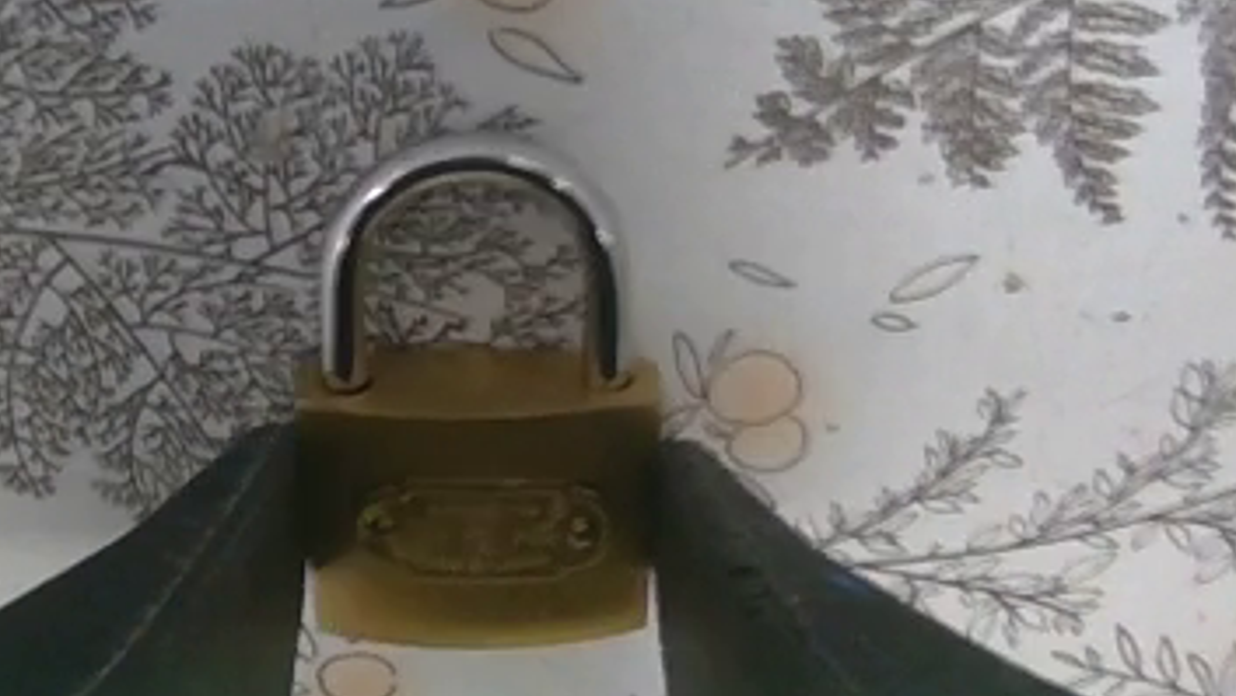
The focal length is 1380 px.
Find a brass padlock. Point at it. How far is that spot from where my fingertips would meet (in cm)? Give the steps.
Where the fingertips would meet: pixel (478, 465), depth ~ 14.9 cm
Brass padlock: pixel (474, 477), depth ~ 13.6 cm
Forward = object depth - fingertip depth = 13.6 - 14.9 = -1.3 cm
Right of the fingertips ~ 0.0 cm
Down from the fingertips ~ 0.0 cm
Distance = sqrt(forward**2 + right**2 + down**2) = sqrt((-1.3)**2 + 0.0**2 + 0.0**2) = 1.3 cm
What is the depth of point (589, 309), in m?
0.138
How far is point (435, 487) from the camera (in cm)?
13.7
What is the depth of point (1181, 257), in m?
0.141
